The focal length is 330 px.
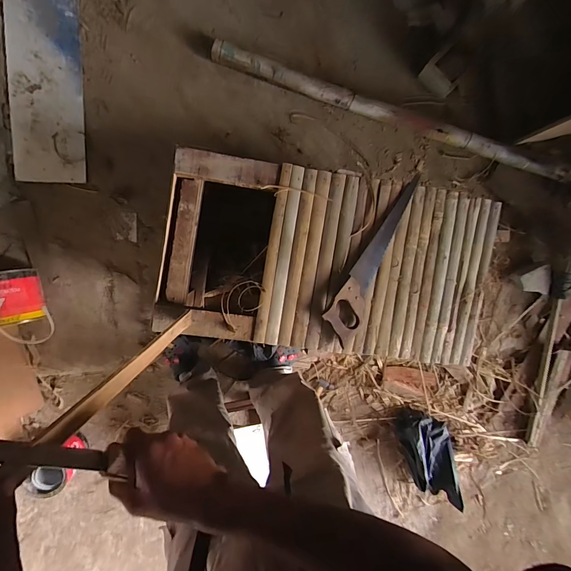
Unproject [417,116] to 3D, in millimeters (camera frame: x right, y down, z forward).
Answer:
(479, -613, 1209)

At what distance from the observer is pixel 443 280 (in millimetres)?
801

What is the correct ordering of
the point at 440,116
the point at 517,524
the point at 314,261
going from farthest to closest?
1. the point at 517,524
2. the point at 440,116
3. the point at 314,261

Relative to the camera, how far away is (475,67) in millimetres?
1106

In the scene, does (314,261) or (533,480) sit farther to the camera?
(533,480)

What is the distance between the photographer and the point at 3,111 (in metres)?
1.060

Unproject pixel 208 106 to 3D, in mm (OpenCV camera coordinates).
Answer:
(-258, -601, 1117)

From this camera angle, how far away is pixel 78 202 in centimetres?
111.0

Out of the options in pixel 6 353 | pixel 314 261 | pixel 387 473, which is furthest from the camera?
pixel 387 473

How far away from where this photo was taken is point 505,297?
129.7cm

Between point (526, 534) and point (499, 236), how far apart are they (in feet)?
4.505

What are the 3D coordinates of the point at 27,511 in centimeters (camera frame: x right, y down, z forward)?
(-95.9, 84.0, 123.9)

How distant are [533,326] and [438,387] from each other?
0.451 m

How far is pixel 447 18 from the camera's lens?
1.092 meters

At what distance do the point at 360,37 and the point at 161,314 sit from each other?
114.7 cm

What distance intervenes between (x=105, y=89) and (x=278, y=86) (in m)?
0.574

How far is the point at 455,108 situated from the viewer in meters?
1.173

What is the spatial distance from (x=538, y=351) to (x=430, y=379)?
0.459 meters

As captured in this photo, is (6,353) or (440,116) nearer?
(6,353)

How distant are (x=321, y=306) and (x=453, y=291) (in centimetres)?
32.8

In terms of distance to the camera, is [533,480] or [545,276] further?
[533,480]

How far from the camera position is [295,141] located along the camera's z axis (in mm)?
1189

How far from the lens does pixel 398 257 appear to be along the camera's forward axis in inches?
30.79
